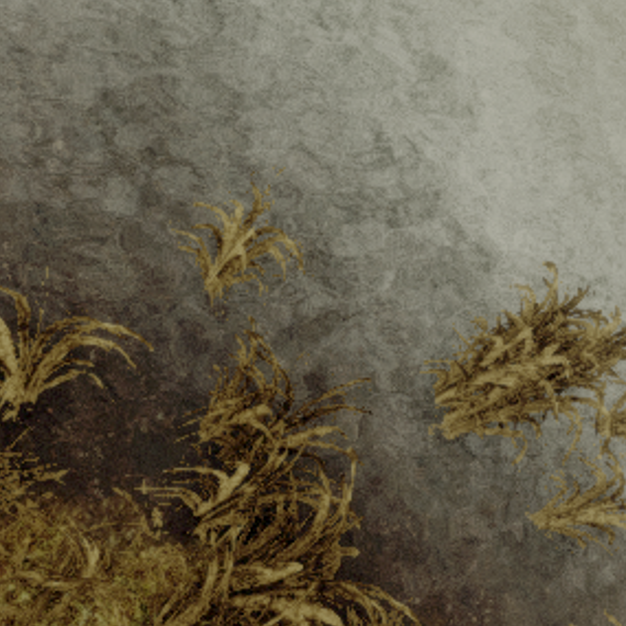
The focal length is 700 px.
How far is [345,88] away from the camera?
7190 mm

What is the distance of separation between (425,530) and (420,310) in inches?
77.1

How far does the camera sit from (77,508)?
4.77 meters

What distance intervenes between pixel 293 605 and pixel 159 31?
5086 millimetres

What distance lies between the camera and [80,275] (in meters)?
5.35

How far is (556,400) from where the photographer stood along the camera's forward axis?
4951mm

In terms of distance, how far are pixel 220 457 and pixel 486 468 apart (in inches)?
94.2

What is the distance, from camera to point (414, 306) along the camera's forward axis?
649cm

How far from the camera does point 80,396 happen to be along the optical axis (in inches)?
198

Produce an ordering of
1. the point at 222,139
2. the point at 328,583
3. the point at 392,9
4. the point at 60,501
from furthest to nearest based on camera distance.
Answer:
1. the point at 392,9
2. the point at 222,139
3. the point at 60,501
4. the point at 328,583

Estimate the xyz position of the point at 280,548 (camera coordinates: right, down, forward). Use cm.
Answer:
(-16, 135, 418)

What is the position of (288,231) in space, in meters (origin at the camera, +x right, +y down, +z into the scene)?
(-0.18, -0.73, 6.23)

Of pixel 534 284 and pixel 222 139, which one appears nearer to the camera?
pixel 222 139

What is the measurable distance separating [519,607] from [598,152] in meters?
5.75

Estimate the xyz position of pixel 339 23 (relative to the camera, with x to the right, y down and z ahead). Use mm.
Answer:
(317, -3155, 7520)

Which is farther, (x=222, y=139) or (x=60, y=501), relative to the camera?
(x=222, y=139)

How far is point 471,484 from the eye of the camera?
19.7 ft

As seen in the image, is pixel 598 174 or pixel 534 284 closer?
pixel 534 284

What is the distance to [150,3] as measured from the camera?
21.5 ft

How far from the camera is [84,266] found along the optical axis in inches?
212

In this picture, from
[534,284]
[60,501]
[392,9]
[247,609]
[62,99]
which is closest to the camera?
[247,609]

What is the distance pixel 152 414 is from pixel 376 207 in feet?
9.57

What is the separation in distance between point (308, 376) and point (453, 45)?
4.82 metres
